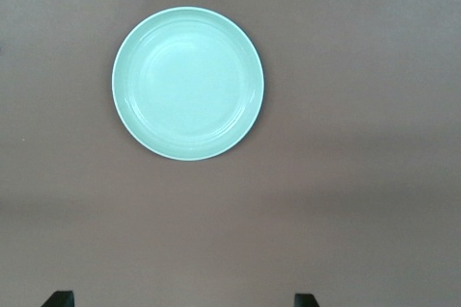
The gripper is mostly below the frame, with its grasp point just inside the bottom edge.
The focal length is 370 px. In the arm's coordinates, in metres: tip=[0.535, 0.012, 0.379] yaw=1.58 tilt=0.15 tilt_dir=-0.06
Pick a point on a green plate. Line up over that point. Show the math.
Green plate: at (188, 83)
Spot straight below the gripper: (204, 139)
Error right in the image ≈ -0.020 m
Error up in the image ≈ 0.077 m
Image right, in the arm's axes = (cos(yaw), sin(yaw)) = (cos(1.58), sin(1.58)) = (-0.009, 1.000)
Image up, in the arm's axes = (-sin(yaw), cos(yaw)) = (-1.000, -0.009)
Move = error right × image right + error up × image up = -0.020 × (-0.009, 1.000) + 0.077 × (-1.000, -0.009) = (-0.077, -0.021) m
Goal = tip + move = (0.535, 0.012) + (-0.077, -0.021) = (0.458, -0.009) m
Distance to move = √((-0.077)² + (-0.021)²) = 0.080 m
Lined up already (within 0.02 m)? 0.080 ≥ 0.02, so no
